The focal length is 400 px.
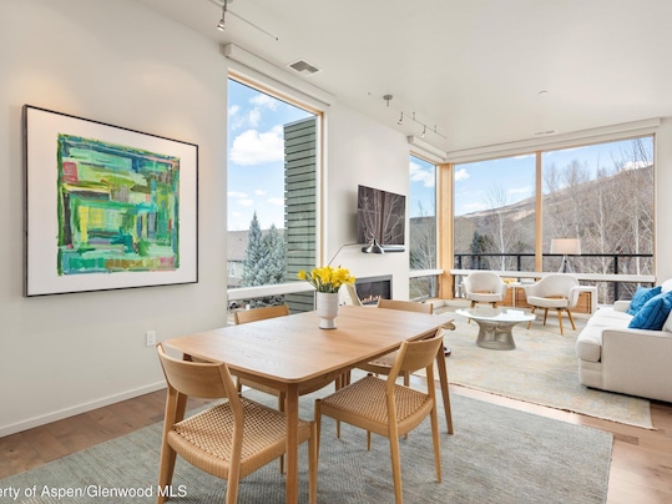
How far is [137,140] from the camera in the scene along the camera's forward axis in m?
2.82

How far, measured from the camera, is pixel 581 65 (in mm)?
4057

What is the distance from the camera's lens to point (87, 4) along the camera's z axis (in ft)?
8.45

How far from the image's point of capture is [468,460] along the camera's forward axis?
217 cm

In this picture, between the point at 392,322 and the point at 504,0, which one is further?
the point at 504,0

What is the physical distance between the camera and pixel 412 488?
1904 mm

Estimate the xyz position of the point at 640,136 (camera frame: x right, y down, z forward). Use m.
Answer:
(4.39, -1.68, 6.00)

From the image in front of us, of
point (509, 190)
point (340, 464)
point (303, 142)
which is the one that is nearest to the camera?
point (340, 464)

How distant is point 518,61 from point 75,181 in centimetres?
401

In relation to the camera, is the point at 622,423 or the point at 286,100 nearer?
the point at 622,423

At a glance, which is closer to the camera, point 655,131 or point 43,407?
point 43,407

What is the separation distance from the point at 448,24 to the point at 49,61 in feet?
9.65

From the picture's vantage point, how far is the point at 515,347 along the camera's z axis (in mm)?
4547

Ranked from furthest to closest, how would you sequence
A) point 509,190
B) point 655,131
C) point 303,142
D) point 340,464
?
point 509,190
point 655,131
point 303,142
point 340,464

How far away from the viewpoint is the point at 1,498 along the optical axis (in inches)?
67.5

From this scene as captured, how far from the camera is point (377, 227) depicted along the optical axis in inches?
216

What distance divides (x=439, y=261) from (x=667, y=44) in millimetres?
4769

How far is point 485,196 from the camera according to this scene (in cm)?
751

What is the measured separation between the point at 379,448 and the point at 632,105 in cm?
546

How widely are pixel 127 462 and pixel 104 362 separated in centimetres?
92

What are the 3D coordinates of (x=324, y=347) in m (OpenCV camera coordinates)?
(-0.05, 0.43, 1.77)

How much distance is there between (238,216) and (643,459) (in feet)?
11.0

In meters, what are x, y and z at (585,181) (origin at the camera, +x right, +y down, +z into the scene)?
(3.98, -1.13, 6.58)
